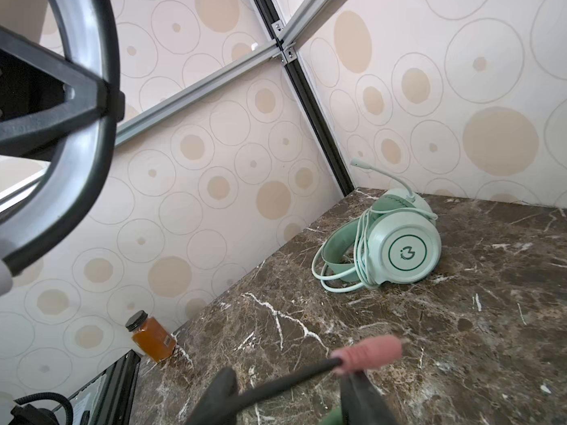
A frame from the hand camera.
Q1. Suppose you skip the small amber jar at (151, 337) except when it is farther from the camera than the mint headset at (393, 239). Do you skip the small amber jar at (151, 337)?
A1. no

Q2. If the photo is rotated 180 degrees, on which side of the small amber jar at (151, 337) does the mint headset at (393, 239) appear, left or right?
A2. left

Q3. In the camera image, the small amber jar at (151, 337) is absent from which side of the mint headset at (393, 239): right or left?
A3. right

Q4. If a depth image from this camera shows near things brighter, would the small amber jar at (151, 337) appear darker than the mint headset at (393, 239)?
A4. yes

